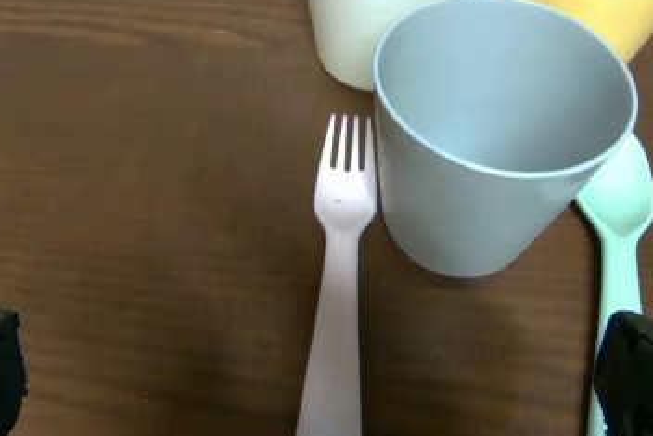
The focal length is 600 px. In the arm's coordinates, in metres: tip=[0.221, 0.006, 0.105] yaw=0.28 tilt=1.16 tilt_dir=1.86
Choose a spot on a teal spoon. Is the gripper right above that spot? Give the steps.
Teal spoon: pixel (616, 197)
Going straight down, the gripper lands: below the picture
Gap right in the picture: about 0.124 m
Gap up in the picture: about 0.100 m
Picture right, in the arm's axes = (cos(yaw), sin(yaw)) = (cos(0.28), sin(0.28)) = (0.961, 0.276)
Picture up, in the arm's axes = (-sin(yaw), cos(yaw)) = (-0.276, 0.961)
Move = gap right * picture right + gap up * picture up = 0.124 * (0.961, 0.276) + 0.100 * (-0.276, 0.961) = (0.092, 0.130) m
Target = tip + move = (0.221, 0.006) + (0.092, 0.130) = (0.313, 0.136) m
Distance to move = sqrt(0.092^2 + 0.130^2) = 0.159 m
Lined up (within 0.02 m)? 0.159 >= 0.02, so no
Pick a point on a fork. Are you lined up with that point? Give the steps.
Fork: pixel (344, 192)
Going straight down, the gripper lands: below the picture
Gap right in the picture: about 0.017 m
Gap up in the picture: about 0.106 m
Picture right, in the arm's axes = (cos(yaw), sin(yaw)) = (cos(0.28), sin(0.28)) = (0.961, 0.276)
Picture up, in the arm's axes = (-sin(yaw), cos(yaw)) = (-0.276, 0.961)
Move = gap right * picture right + gap up * picture up = 0.017 * (0.961, 0.276) + 0.106 * (-0.276, 0.961) = (-0.013, 0.107) m
Target = tip + move = (0.221, 0.006) + (-0.013, 0.107) = (0.208, 0.113) m
Distance to move = sqrt((-0.013)^2 + 0.107^2) = 0.108 m
Lined up (within 0.02 m)? 0.108 >= 0.02, so no
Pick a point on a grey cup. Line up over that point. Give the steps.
Grey cup: pixel (505, 86)
Going straight down, the gripper lands: below the picture
Gap right in the picture: about 0.074 m
Gap up in the picture: about 0.119 m
Picture right, in the arm's axes = (cos(yaw), sin(yaw)) = (cos(0.28), sin(0.28)) = (0.961, 0.276)
Picture up, in the arm's axes = (-sin(yaw), cos(yaw)) = (-0.276, 0.961)
Move = gap right * picture right + gap up * picture up = 0.074 * (0.961, 0.276) + 0.119 * (-0.276, 0.961) = (0.038, 0.135) m
Target = tip + move = (0.221, 0.006) + (0.038, 0.135) = (0.259, 0.141) m
Distance to move = sqrt(0.038^2 + 0.135^2) = 0.140 m
Already lined up (within 0.02 m)? 0.140 >= 0.02, so no
